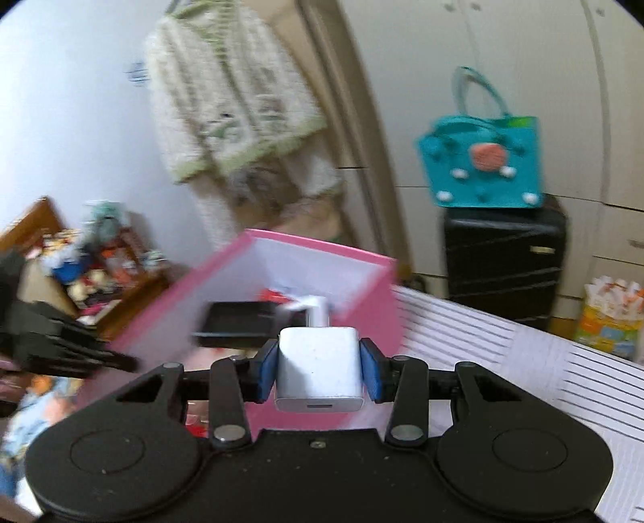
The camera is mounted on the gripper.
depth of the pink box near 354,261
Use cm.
Looks like 28 centimetres.
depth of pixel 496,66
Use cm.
Looks like 53 centimetres.
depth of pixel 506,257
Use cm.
Looks like 65 centimetres.
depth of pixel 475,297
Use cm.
Looks like 78 centimetres.
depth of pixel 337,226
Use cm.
Looks like 123 centimetres.
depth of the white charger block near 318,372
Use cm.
Looks like 12 centimetres.
